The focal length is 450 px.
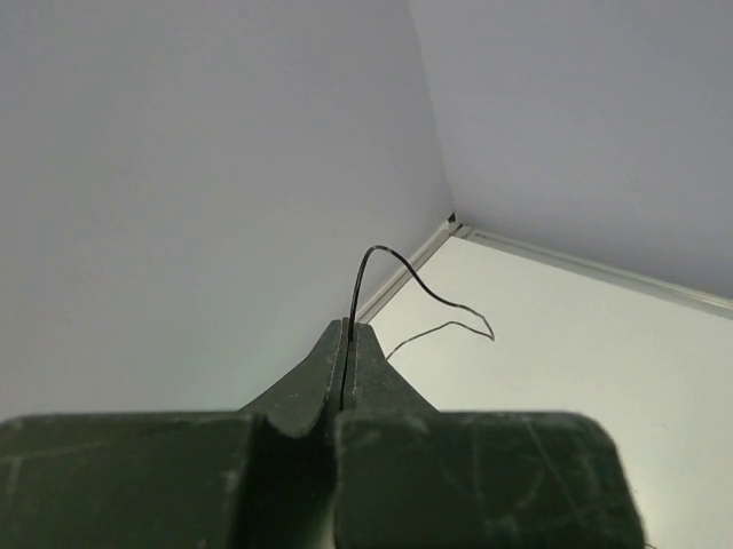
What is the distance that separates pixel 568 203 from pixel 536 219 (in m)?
0.08

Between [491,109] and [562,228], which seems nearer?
[491,109]

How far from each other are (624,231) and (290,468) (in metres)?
0.78

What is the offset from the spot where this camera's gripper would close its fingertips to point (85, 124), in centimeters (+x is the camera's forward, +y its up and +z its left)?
(28.1, 16.9, 27.0)

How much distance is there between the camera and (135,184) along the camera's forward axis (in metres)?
0.48

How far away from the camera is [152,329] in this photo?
0.56m

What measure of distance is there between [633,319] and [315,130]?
53.6 cm

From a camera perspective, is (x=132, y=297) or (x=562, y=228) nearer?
(x=132, y=297)

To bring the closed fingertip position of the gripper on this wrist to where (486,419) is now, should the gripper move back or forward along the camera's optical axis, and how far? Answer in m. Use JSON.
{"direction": "back", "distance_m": 0.117}

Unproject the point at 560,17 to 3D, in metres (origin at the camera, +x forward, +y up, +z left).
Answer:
(0.556, 0.331, -0.239)

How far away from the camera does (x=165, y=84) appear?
1.544 feet

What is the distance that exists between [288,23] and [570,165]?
1.493 feet

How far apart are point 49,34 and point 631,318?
765mm

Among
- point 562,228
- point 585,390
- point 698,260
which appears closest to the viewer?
point 585,390

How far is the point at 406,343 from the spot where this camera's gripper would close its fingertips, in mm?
600

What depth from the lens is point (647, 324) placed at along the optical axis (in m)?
0.64

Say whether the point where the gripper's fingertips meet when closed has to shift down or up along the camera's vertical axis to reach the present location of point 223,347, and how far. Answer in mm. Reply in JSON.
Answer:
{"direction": "down", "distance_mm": 80}

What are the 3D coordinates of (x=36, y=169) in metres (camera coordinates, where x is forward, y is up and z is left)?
(0.413, 0.104, 0.311)

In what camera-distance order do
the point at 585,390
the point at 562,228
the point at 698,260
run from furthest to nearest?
the point at 562,228
the point at 698,260
the point at 585,390

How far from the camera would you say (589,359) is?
2.055 ft

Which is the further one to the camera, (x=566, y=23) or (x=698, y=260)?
(x=698, y=260)

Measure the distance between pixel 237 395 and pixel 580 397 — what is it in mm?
498

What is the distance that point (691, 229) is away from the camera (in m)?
0.62

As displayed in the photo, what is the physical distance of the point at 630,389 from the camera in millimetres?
580

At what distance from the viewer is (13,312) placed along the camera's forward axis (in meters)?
0.44

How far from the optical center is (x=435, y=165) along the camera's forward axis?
861 millimetres

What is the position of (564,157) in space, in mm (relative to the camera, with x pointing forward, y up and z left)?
(685, 190, -298)
